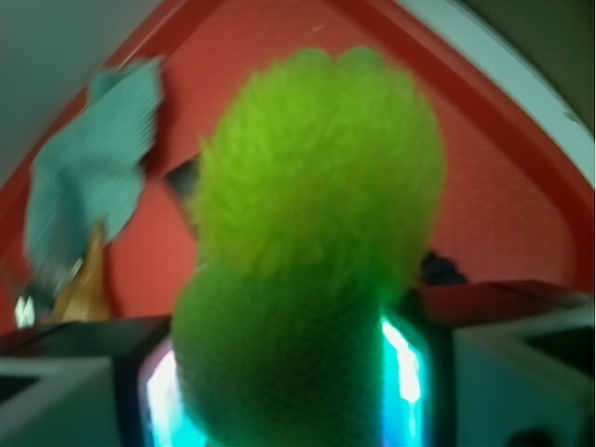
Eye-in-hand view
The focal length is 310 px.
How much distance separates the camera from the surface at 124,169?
I'd estimate 6.8 in.
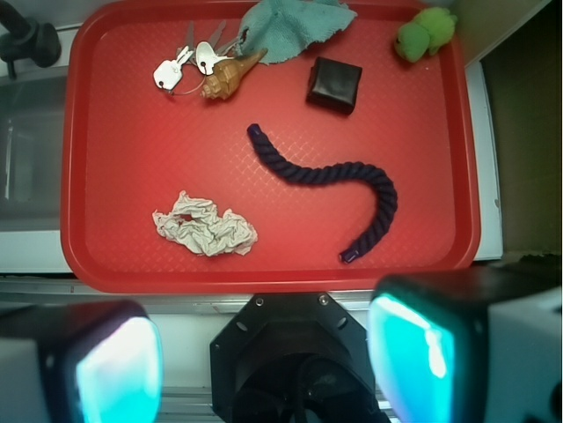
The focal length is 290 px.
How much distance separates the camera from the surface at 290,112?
I'd estimate 11.7 in.
